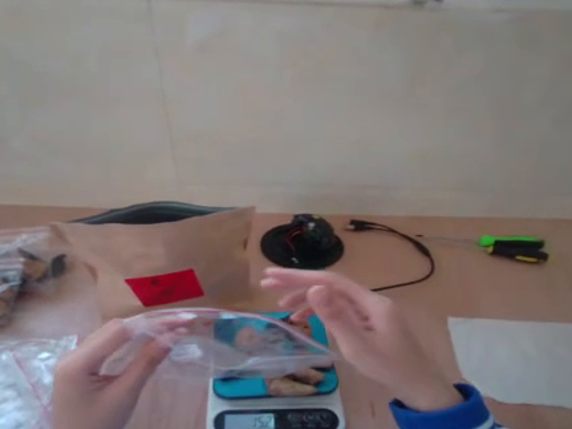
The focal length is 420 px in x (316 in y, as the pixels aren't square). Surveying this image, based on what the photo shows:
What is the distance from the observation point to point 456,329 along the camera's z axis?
0.514 meters

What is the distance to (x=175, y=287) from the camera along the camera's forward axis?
1.372 feet

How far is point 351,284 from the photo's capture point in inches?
10.95

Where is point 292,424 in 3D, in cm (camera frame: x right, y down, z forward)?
(0.6, 27.2, 38.1)

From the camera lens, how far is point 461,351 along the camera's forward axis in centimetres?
48.7

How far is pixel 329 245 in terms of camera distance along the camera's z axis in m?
0.605

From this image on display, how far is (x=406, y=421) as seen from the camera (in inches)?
10.21

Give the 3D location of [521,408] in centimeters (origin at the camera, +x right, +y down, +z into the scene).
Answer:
(24.9, 27.4, 42.8)

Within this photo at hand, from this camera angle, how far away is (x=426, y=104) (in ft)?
1.897

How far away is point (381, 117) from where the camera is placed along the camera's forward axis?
58.5 cm

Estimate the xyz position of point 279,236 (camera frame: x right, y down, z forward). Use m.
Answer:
(-0.011, 0.047, 0.644)

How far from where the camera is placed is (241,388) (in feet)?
1.274
